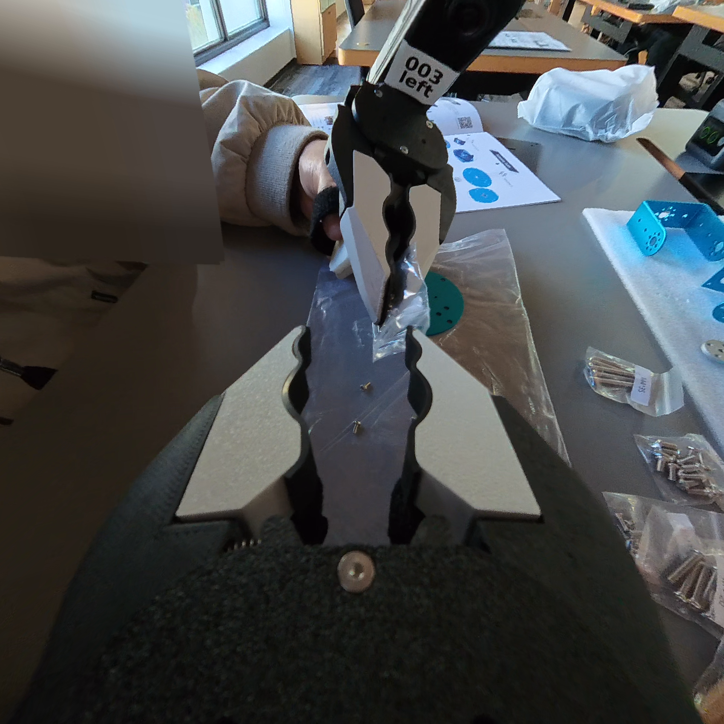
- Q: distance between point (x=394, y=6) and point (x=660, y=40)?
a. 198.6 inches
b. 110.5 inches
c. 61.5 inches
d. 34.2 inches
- c.
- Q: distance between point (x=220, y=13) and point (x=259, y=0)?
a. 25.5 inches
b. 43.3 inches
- b.
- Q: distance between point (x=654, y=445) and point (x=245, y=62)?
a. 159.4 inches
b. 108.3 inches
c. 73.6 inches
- a.
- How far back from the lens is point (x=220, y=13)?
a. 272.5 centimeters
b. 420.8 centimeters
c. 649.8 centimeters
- a.
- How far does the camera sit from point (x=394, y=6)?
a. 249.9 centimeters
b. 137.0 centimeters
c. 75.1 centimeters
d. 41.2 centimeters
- b.
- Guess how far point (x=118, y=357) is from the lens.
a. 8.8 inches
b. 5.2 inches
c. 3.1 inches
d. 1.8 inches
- a.
